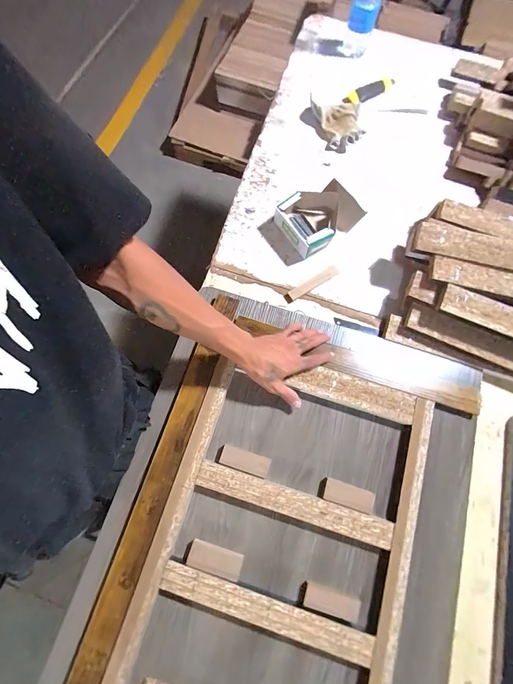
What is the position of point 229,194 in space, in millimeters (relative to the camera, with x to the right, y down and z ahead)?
(-137, -735, 1600)

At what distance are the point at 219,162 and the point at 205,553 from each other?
62.09 inches

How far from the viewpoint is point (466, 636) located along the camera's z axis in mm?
476

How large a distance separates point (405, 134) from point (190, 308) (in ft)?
2.217

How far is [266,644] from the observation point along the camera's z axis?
0.463 m

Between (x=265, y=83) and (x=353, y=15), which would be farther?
(x=265, y=83)

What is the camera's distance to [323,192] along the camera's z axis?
2.082 ft

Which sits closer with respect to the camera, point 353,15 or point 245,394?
point 245,394

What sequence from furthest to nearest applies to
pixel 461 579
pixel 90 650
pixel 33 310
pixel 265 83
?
pixel 265 83, pixel 461 579, pixel 90 650, pixel 33 310

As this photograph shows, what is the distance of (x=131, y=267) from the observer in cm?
37.0

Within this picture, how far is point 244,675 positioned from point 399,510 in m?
0.321

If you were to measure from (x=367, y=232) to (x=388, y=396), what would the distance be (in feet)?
1.102

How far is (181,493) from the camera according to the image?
1.618 feet

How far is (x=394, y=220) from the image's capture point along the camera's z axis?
0.661 m

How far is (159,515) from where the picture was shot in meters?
0.488

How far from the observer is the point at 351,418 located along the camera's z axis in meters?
0.553

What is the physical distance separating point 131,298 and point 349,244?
456mm

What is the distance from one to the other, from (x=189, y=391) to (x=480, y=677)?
1.945 feet

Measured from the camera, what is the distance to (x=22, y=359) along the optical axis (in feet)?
0.751

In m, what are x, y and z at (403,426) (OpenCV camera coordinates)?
(0.248, 0.141, 0.540)

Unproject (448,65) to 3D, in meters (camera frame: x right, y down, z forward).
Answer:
(0.443, -0.639, 0.742)

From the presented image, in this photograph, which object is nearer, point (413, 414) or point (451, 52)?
point (413, 414)

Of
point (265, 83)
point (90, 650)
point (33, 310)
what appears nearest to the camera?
point (33, 310)
